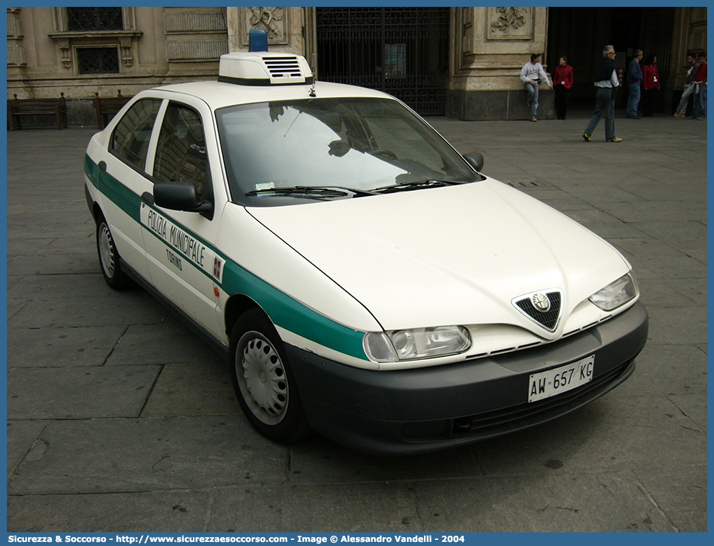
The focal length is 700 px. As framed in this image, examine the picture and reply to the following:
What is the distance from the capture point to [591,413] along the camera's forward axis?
3508 mm

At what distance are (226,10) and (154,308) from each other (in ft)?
48.6

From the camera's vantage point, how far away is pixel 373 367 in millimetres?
2641

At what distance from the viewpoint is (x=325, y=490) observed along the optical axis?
293 cm

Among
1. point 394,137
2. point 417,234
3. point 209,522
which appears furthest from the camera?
point 394,137

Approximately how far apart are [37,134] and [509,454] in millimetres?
16937

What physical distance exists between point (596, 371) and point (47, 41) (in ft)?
64.0

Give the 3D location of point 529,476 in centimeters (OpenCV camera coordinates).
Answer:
(73, 87, 300)

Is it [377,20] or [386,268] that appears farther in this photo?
[377,20]

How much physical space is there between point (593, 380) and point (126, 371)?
257cm

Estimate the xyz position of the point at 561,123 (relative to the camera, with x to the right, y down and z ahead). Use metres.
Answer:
(5.08, -3.71, 17.45)

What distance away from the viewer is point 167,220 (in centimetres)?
399

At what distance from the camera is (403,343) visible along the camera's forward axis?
8.79 feet

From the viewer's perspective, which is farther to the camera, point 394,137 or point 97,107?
point 97,107

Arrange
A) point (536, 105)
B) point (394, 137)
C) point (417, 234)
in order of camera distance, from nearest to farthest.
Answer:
point (417, 234) → point (394, 137) → point (536, 105)

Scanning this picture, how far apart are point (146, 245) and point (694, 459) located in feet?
10.6

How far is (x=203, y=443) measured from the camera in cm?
328

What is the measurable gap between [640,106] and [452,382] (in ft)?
68.7

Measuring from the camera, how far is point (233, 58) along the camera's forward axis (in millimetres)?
4621

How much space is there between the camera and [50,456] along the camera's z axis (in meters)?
3.19

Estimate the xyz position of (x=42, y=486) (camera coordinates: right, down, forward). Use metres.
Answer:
(-1.32, 0.90, 2.96)

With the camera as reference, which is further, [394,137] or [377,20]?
[377,20]

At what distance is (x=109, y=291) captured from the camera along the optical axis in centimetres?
549
